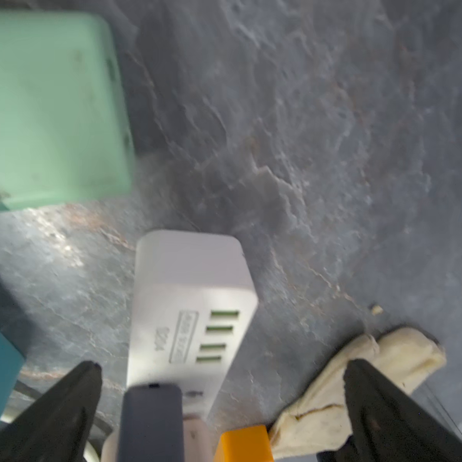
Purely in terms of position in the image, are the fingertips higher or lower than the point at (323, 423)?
In the image, the fingertips appear higher than the point at (323, 423).
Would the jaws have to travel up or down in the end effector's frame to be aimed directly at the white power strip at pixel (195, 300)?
Shift up.
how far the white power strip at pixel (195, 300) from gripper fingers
I'd put it at 2.7 centimetres.
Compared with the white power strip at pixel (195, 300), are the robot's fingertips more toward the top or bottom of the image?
The robot's fingertips are nearer the bottom of the image than the white power strip at pixel (195, 300).
